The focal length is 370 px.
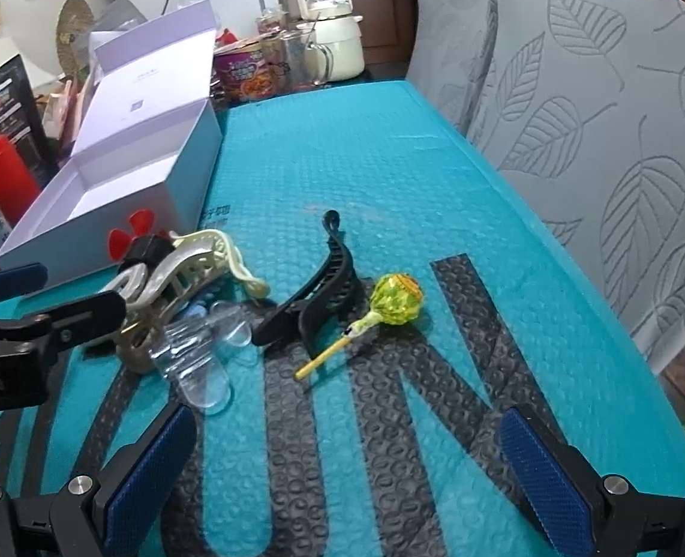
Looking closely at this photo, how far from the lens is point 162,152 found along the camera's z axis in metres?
0.430

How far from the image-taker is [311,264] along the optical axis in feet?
0.788

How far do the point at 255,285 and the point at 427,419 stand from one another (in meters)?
0.126

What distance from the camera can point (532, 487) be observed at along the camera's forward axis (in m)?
0.079

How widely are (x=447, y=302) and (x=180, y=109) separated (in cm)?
39.8

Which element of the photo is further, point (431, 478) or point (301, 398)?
point (301, 398)

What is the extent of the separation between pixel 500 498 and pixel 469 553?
2.6 centimetres

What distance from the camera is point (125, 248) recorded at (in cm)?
23.7

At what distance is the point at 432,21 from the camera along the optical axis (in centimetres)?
74.0

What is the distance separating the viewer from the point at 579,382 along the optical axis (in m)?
0.146

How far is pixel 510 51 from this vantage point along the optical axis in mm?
377

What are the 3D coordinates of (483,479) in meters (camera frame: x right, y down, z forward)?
(0.058, 0.082, 0.128)

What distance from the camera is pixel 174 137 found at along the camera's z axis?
1.383ft

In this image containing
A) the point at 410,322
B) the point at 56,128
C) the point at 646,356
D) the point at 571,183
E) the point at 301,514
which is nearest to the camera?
the point at 301,514

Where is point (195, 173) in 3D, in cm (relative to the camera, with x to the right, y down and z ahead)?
(-13.5, -9.8, 31.4)

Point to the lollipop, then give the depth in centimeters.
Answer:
(394, 298), 18.3 centimeters

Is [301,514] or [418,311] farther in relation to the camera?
[418,311]

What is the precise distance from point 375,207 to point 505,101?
0.286 meters
